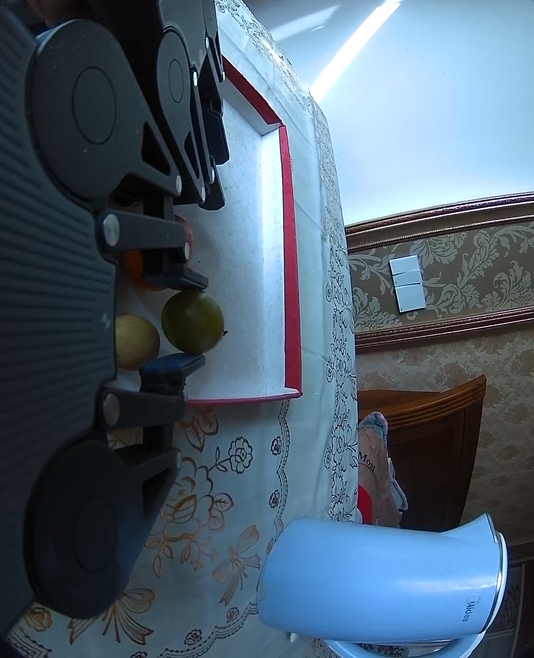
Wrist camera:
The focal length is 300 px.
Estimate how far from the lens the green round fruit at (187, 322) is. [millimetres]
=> 129
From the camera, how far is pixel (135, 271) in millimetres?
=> 152
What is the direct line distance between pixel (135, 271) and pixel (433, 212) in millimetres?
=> 845
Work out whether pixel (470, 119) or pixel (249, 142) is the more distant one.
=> pixel (470, 119)
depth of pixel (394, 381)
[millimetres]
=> 1117
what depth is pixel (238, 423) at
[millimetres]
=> 233
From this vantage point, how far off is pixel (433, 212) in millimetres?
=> 749
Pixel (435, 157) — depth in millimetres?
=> 726
